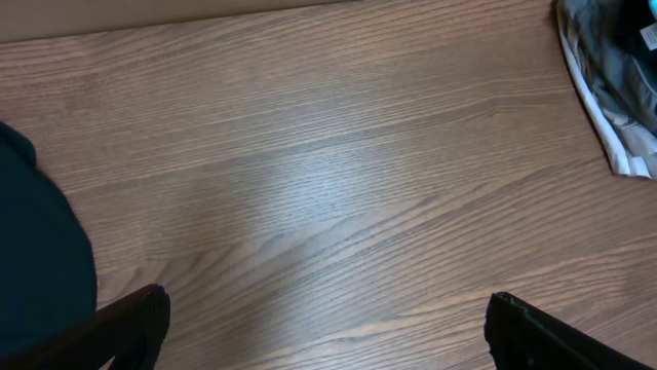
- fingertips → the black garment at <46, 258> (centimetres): 34.9
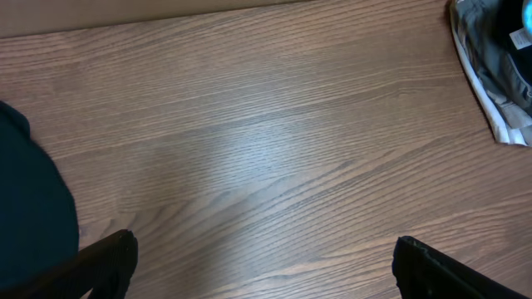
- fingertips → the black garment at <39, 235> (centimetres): 35.0
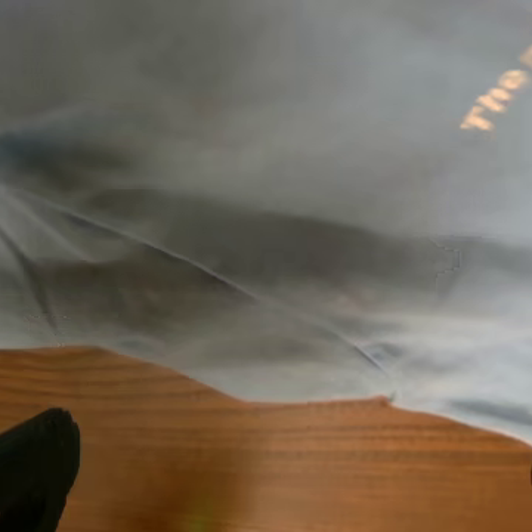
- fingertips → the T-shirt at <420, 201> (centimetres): 9.2
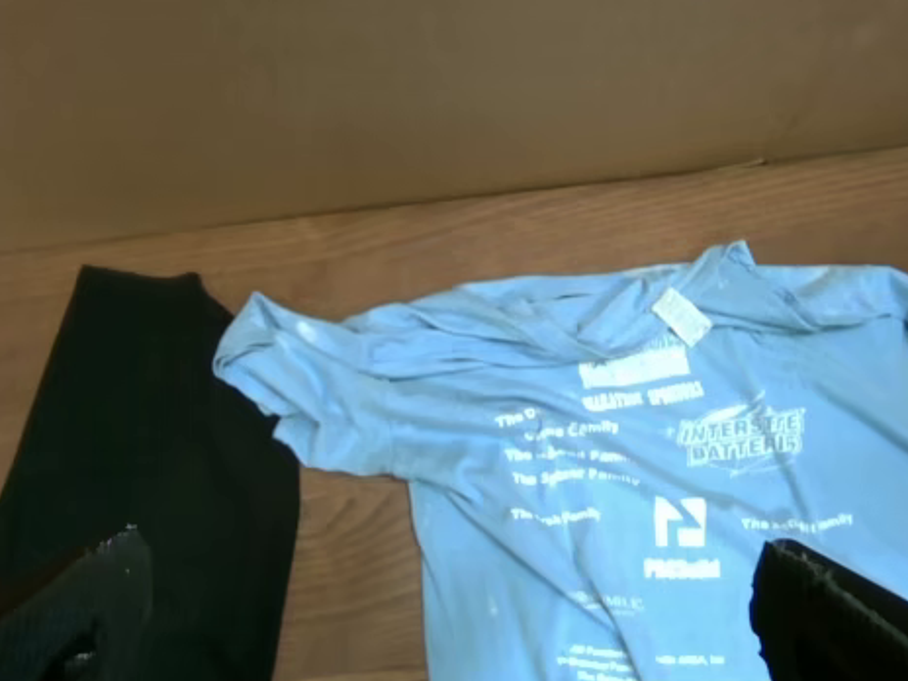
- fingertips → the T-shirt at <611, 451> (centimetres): 42.8
